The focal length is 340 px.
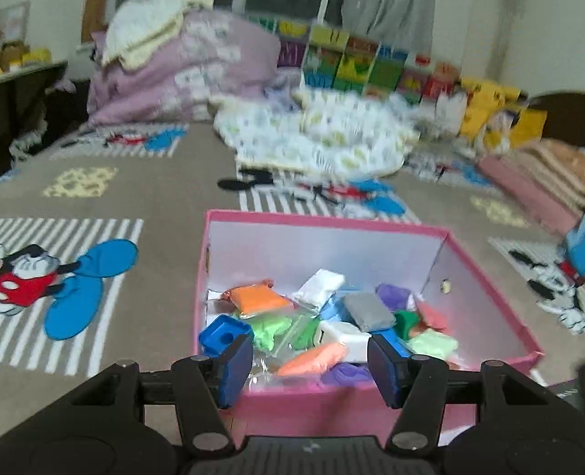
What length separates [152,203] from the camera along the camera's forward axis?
55.4 centimetres

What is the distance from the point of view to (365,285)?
0.407 meters

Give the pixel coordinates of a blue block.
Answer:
(223, 335)

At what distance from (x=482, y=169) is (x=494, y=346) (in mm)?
1032

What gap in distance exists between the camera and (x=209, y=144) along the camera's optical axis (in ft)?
2.846

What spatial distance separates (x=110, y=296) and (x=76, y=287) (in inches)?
2.14

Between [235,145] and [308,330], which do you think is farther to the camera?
[235,145]

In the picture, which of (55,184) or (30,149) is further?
(30,149)

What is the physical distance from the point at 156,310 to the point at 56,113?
135.0cm

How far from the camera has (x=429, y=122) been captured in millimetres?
1347

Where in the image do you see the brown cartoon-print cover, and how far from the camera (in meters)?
[86, 185], 0.583 meters

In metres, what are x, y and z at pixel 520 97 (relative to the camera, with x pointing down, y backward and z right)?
(-0.808, -1.456, 1.242)

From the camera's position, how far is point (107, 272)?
1.260 feet

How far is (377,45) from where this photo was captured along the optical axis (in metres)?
1.482

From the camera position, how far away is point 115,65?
36.69 inches

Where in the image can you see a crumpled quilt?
(322,139)

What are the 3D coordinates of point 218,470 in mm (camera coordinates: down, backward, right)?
(41, -49, -14)

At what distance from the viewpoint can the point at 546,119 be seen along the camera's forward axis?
3.863 feet

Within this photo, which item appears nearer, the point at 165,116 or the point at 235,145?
the point at 235,145

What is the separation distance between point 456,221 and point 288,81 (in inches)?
32.55

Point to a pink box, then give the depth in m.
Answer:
(327,223), 0.360 m
